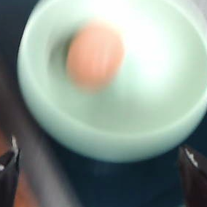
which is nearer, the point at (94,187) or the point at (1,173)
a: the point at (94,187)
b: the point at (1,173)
b
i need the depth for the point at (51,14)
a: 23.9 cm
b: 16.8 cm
a
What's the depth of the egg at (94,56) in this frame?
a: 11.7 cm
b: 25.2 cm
b
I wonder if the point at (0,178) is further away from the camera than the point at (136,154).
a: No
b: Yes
a
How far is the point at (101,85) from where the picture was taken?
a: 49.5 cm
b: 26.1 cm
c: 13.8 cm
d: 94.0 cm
b
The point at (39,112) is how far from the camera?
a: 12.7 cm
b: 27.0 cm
b
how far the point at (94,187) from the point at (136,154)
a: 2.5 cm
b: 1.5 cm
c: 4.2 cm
c
